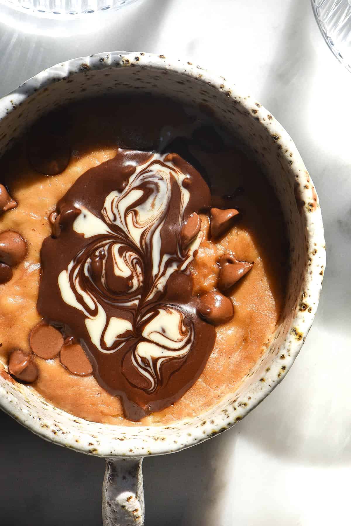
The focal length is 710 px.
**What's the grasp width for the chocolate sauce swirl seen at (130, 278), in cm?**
It's about 3.9 centimeters across.

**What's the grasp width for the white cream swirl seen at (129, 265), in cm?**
It's about 3.0 centimeters across.

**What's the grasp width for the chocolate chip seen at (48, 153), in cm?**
It's about 1.1 centimeters across.

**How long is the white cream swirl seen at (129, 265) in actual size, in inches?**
close to 2.3 inches

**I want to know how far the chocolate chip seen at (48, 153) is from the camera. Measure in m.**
Around 0.190 meters.

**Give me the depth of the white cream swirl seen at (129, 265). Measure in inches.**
Roughly 7.4 inches.

